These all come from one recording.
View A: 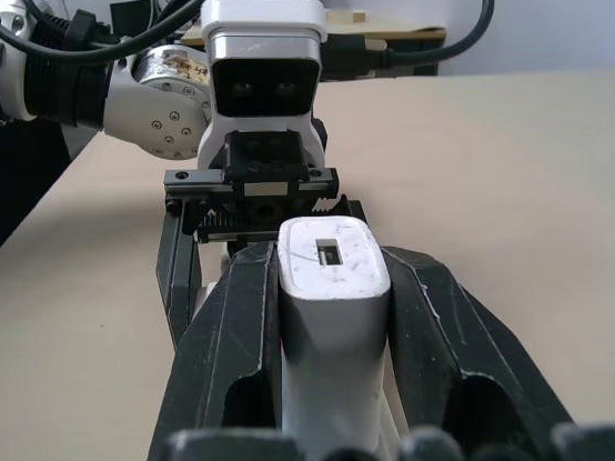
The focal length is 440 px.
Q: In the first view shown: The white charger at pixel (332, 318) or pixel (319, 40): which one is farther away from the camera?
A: Pixel (319, 40)
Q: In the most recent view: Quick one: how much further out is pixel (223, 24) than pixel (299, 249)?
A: 5.8 cm
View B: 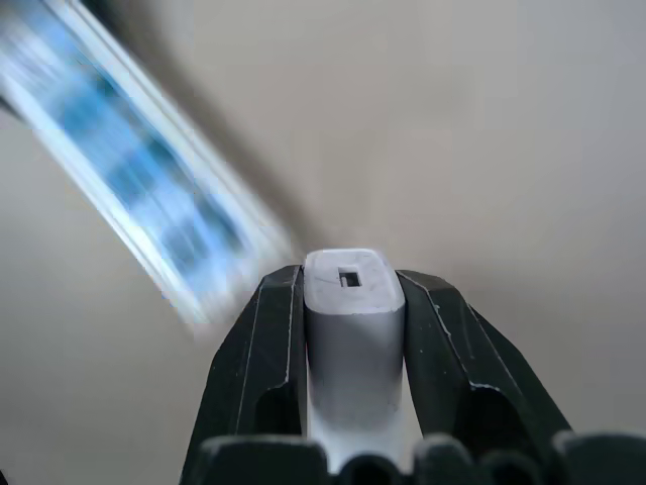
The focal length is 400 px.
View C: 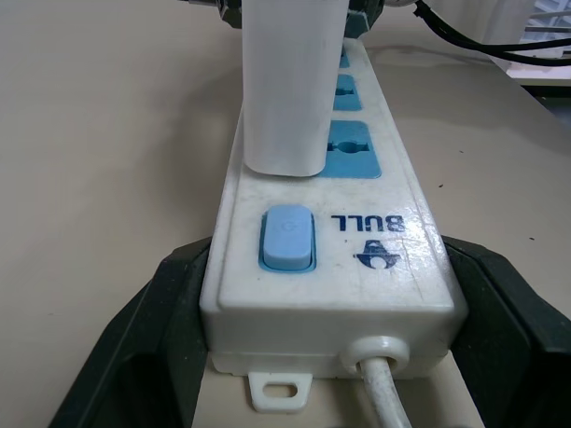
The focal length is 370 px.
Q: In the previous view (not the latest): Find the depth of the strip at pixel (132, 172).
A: 17.2 cm
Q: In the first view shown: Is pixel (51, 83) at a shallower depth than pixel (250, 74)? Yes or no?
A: No
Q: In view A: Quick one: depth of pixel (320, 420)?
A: 9.5 cm
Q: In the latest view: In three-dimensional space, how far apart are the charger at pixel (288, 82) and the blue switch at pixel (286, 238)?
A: 3.6 cm
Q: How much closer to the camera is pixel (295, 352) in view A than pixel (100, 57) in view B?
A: 8.9 cm
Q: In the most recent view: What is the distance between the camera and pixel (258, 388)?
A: 9.0 cm
